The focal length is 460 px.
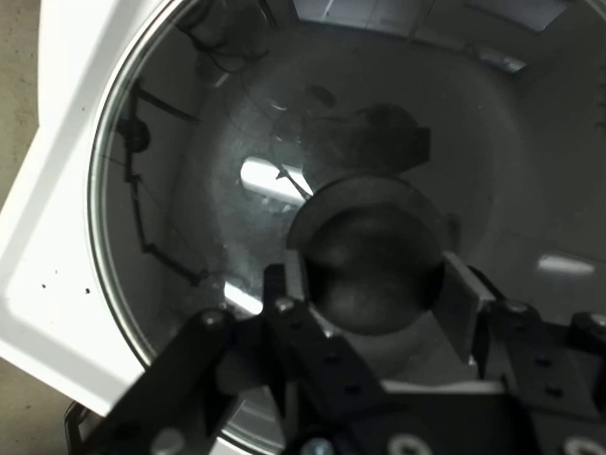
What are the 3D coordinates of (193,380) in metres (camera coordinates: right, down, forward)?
(-0.023, 0.032, 0.094)

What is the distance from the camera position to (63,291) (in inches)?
13.63

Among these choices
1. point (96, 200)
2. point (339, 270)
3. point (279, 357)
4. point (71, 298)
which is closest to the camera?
point (279, 357)

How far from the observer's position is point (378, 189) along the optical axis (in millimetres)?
166

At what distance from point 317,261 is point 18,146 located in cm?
116.6

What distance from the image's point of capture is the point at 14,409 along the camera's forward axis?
50.27 inches

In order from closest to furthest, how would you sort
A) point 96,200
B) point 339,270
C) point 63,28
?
point 339,270 → point 96,200 → point 63,28

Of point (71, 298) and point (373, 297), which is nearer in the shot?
point (373, 297)

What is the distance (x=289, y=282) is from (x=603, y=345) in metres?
0.08

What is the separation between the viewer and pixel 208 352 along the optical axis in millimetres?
104

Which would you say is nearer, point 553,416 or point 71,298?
point 553,416

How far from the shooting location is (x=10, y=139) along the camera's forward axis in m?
1.08

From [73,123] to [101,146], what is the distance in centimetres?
11.1

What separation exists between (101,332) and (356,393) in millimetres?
320

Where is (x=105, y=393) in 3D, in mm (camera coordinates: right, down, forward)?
(-154, 129, 354)

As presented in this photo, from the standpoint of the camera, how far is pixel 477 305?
5.35 inches

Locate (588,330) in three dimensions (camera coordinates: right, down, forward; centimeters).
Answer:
(7.1, 2.6, 11.9)

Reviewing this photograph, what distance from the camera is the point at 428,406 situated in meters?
0.09

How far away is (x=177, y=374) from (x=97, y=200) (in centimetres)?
14.4

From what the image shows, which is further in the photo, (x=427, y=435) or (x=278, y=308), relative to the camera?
(x=278, y=308)

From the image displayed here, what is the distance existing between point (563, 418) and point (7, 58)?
49.66 inches

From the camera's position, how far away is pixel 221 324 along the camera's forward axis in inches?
4.49

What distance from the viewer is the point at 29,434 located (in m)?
1.30
